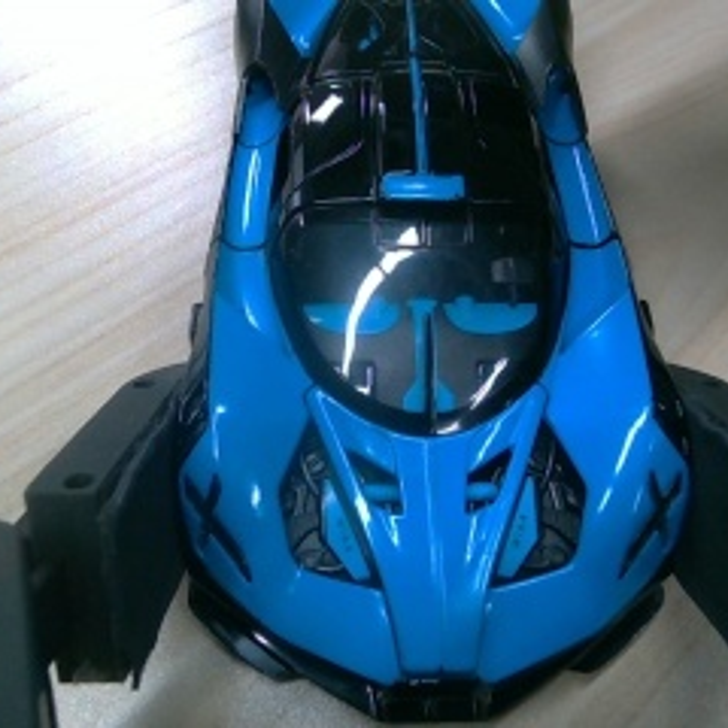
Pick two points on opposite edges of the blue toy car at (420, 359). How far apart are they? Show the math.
True span ≈ 5.8 cm
Opposite edges: (192, 359), (659, 359)
Span in the image = 659 - 192 = 467 px
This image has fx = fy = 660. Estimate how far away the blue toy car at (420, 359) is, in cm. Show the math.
Distance = focal length × true span / span in the image = 660 × 5.8 / 467 = 8.2 cm
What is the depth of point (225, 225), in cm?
9.1
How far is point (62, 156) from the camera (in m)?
0.145
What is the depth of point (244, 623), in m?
0.074
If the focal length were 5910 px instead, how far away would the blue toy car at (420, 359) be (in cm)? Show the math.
Distance = focal length × true span / span in the image = 5910 × 5.8 / 467 = 73.4 cm
